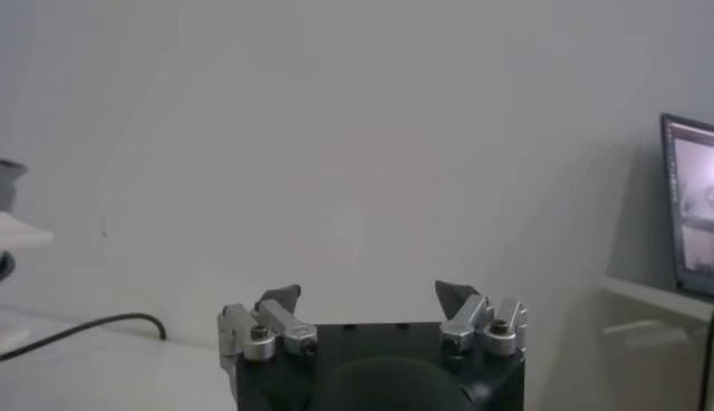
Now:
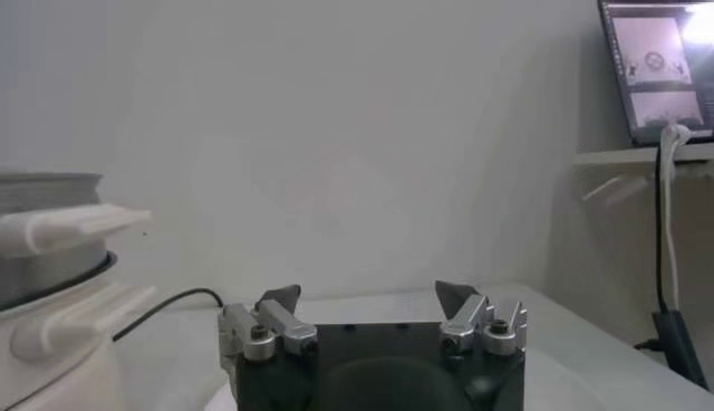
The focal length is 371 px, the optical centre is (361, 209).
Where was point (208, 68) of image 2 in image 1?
[225, 81]
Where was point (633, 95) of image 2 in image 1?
[685, 229]
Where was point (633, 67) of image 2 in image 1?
[690, 198]
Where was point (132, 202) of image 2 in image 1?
[100, 200]
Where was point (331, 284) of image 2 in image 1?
hidden
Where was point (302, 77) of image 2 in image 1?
[323, 116]
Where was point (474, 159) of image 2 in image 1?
[489, 251]
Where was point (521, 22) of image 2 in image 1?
[573, 119]
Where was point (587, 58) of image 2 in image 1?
[637, 174]
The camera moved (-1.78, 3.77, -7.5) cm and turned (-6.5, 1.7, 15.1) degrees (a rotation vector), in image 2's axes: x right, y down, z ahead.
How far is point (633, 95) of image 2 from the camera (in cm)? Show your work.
In image 1: (685, 229)
Lens distortion: small
With the camera's turn undone = (685, 229) rotated by (6.5, -1.7, -15.1) degrees = (659, 105)
Disparity in x = 659 - 633 = 26 px
Pixels from centre = 659 - 361 = 298 px
Depth = (focal length * move right - pixels from centre * move ahead) / disparity = (371 * (-1.78) - 298 * (-7.5)) / 26 = (-660.38 - (-2235)) / 26 = 1574.62 / 26 = 60.6 cm
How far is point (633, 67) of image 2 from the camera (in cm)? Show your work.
In image 1: (690, 198)
Lens distortion: small
With the camera's turn undone = (690, 198) rotated by (6.5, -1.7, -15.1) degrees = (659, 73)
Disparity in x = 659 - 633 = 26 px
Pixels from centre = 659 - 361 = 298 px
Depth = (focal length * move right - pixels from centre * move ahead) / disparity = (371 * (-1.78) - 298 * (-7.5)) / 26 = (-660.38 - (-2235)) / 26 = 1574.62 / 26 = 60.6 cm
